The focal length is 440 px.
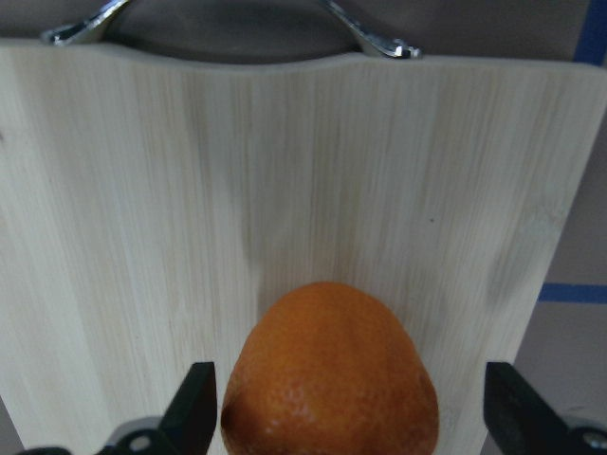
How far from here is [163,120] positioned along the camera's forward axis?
14.9cm

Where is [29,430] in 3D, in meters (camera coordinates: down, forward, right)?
(0.107, 0.233, -0.147)

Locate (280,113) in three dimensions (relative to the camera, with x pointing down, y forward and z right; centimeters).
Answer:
(-3.9, 14.6, -0.9)

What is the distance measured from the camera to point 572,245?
175 millimetres

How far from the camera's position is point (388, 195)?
0.158 m

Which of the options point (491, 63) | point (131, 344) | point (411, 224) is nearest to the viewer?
point (491, 63)

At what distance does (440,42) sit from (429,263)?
0.079m

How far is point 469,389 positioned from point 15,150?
0.212 meters

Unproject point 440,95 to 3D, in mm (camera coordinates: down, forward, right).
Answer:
(-43, 141, 43)

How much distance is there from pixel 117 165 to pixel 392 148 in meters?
0.097

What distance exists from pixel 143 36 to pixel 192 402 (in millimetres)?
113

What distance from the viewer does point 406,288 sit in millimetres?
177

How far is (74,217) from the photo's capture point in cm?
16.8

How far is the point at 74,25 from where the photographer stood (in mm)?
140

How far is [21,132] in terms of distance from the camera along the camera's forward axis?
0.501 ft

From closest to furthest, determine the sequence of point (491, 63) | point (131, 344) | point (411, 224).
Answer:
point (491, 63)
point (411, 224)
point (131, 344)

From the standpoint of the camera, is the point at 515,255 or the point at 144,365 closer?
the point at 515,255

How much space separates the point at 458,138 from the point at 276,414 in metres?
0.104

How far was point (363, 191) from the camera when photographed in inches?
6.19

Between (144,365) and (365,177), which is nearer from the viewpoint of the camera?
(365,177)

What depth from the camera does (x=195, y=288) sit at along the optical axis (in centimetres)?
18.1

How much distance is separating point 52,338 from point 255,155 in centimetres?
13.1

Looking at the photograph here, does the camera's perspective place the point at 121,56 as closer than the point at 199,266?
Yes
